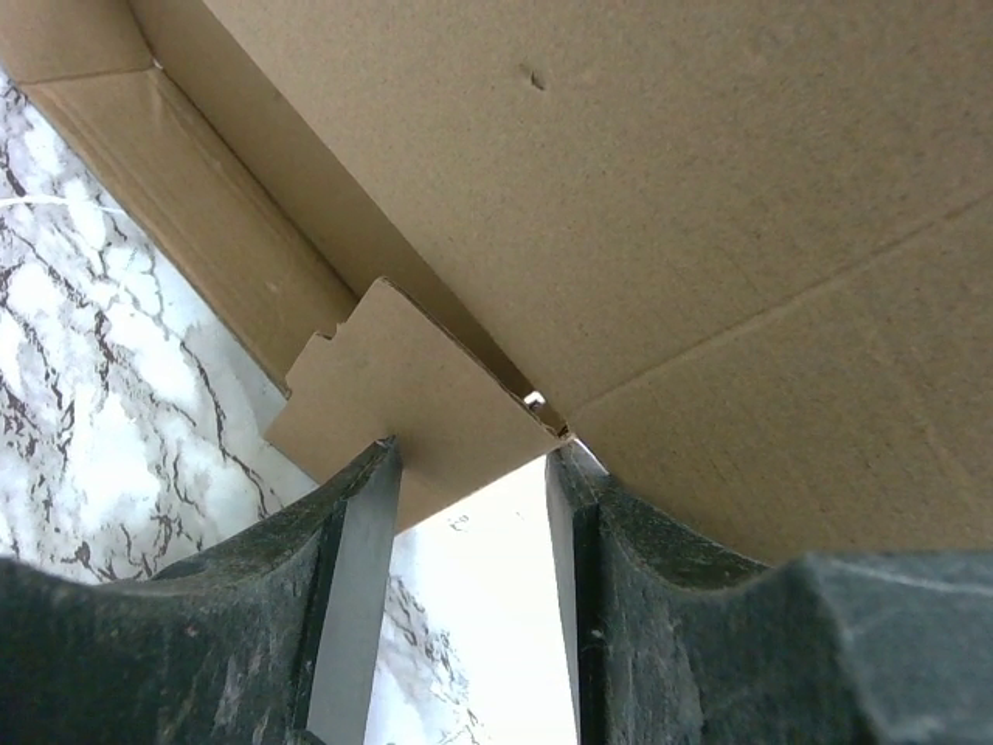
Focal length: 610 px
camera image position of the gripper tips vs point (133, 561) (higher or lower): higher
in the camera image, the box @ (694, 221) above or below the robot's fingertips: above
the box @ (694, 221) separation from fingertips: 8.5 centimeters
